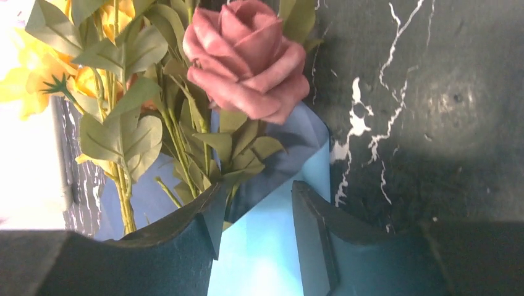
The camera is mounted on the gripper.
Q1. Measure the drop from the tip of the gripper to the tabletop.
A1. 22 mm

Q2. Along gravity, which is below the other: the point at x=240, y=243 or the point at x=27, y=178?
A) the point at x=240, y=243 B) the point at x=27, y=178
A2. A

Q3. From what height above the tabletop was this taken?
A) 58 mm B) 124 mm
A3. B

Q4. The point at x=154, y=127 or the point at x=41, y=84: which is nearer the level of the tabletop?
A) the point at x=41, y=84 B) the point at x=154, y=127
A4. B

